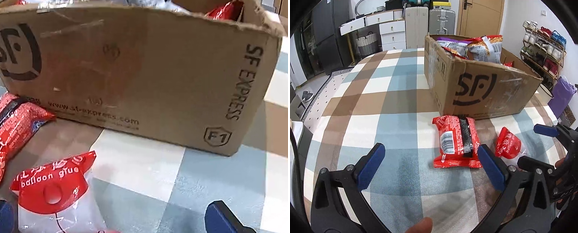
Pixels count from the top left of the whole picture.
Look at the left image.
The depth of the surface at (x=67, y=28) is 13.8 centimeters.
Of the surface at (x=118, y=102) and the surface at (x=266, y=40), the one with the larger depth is the surface at (x=118, y=102).
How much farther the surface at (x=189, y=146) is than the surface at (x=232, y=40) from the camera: 7.8 centimeters.
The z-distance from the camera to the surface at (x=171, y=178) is 17.7 centimeters.
